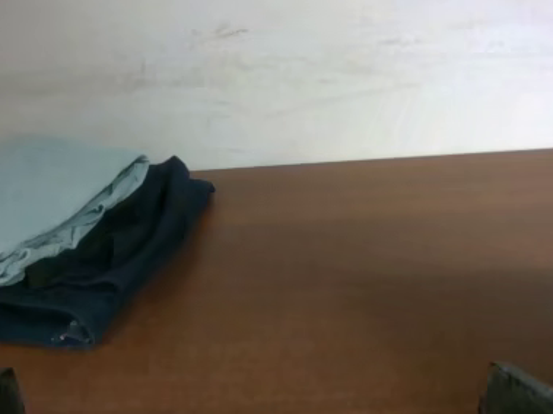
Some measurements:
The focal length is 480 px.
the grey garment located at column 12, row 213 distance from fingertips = 38.1 centimeters
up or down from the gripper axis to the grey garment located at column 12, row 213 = down
